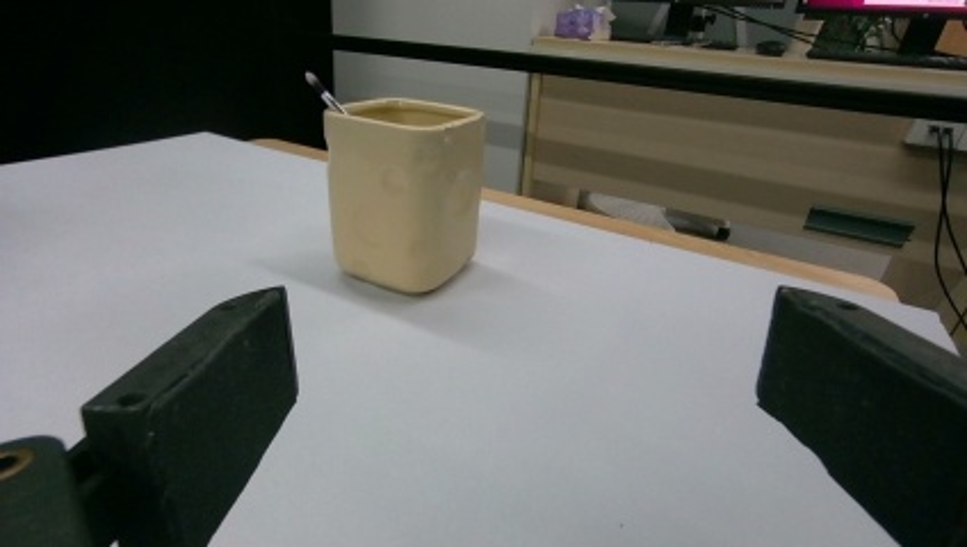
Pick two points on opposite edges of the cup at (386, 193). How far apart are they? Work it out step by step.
Real size ≈ 9.6 cm
Edge pixels: (328, 190), (478, 198)
Size in pixels = √((478 - 328)² + (198 - 190)²) = 150 px
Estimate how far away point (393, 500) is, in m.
0.19
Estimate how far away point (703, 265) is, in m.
0.39
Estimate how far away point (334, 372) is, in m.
0.25
